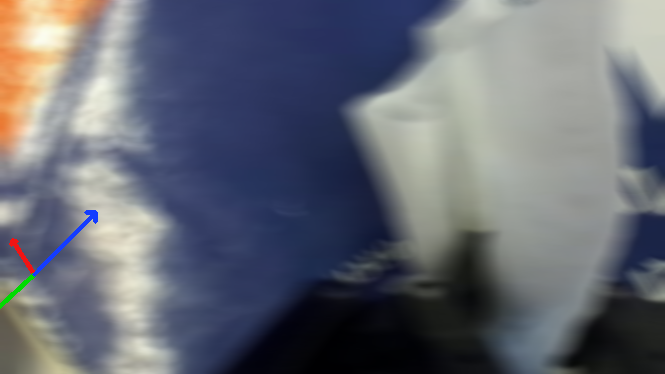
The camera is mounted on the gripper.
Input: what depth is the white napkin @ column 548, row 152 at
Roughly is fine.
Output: Roughly 130 mm from the viewpoint.
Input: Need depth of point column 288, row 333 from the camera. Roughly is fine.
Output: Its depth is about 110 mm.
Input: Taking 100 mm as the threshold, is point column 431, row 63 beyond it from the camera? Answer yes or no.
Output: yes
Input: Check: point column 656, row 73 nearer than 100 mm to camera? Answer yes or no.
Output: no
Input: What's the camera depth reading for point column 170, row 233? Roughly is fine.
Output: Approximately 171 mm.
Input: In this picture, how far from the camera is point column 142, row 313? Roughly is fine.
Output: 172 mm, roughly.
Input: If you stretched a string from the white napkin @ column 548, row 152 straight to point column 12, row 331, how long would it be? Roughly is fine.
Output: I get 189 mm.
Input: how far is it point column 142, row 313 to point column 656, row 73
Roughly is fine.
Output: My estimate is 190 mm.
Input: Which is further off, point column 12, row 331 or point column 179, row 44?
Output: Point column 12, row 331 sits farther back.
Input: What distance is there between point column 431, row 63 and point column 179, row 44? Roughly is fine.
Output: It comes to 70 mm.
